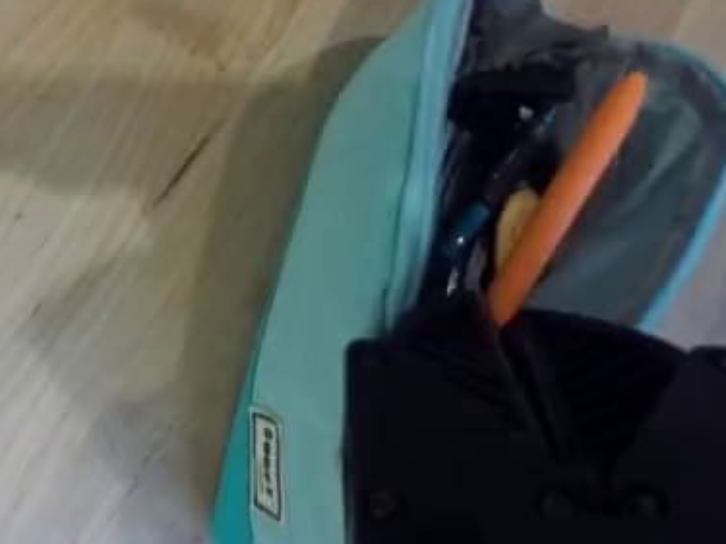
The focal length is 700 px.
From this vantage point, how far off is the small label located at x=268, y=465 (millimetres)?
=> approximately 223 mm
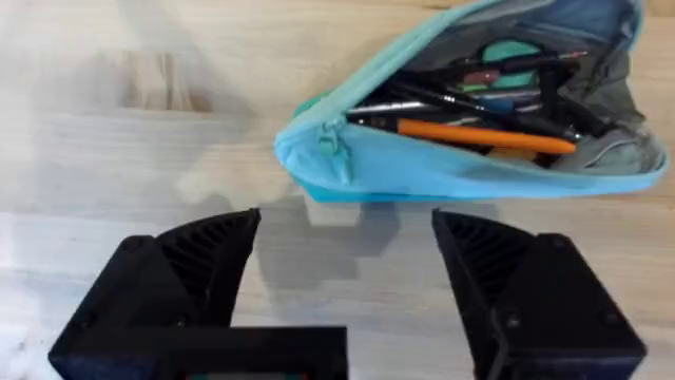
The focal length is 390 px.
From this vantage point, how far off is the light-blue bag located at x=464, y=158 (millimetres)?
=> approximately 205 mm
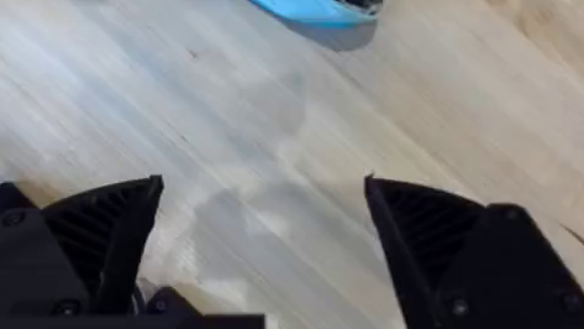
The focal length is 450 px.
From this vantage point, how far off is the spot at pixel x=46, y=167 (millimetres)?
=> approximately 400 mm
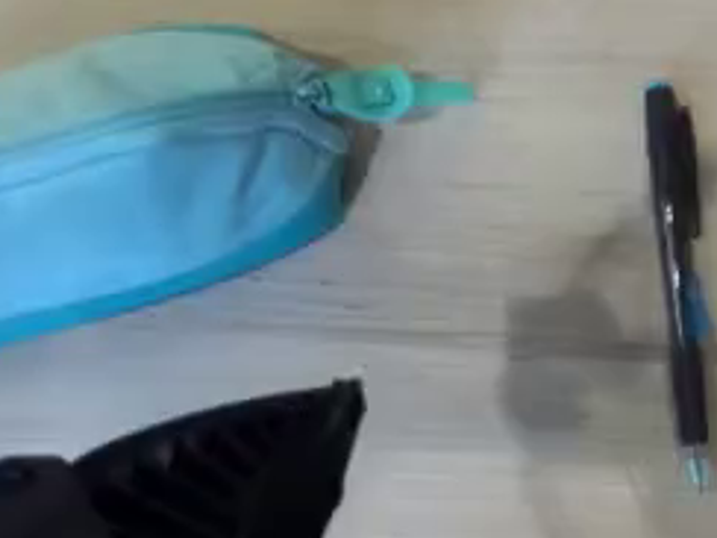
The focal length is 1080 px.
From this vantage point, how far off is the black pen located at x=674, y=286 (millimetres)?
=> approximately 371 mm
